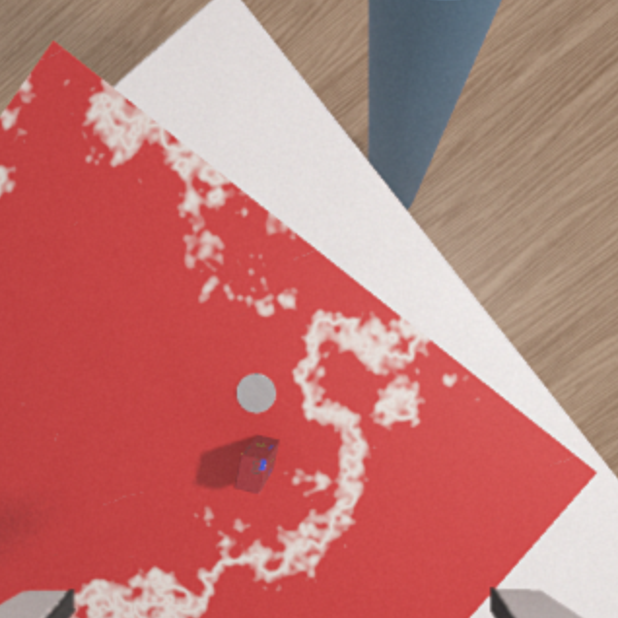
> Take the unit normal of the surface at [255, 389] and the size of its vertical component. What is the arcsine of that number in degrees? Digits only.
90
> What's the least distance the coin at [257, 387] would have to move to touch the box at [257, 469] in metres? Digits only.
0.014
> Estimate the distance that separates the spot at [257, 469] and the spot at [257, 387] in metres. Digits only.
0.066
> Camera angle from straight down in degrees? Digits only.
5
